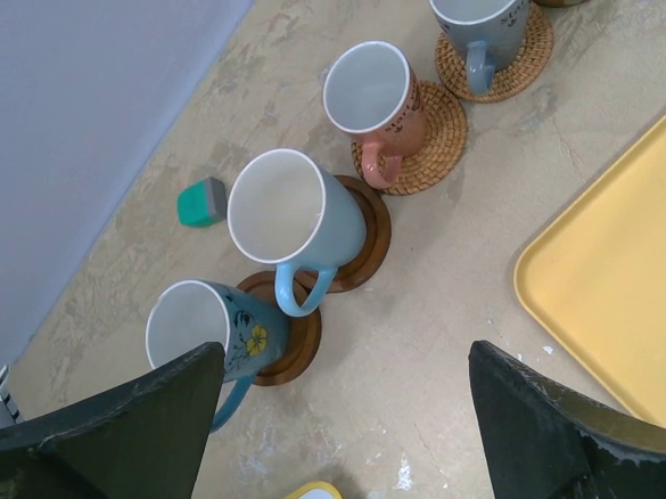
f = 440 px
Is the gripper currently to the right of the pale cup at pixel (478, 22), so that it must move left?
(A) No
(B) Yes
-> (A)
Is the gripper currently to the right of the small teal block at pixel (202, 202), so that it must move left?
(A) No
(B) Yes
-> (B)
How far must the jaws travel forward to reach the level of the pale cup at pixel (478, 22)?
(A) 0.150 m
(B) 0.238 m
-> (B)
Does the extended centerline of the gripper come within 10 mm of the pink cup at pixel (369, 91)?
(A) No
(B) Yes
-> (A)
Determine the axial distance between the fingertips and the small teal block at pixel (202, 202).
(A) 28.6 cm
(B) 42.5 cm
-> (A)
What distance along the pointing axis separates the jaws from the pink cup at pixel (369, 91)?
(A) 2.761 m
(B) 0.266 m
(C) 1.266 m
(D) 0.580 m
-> (B)
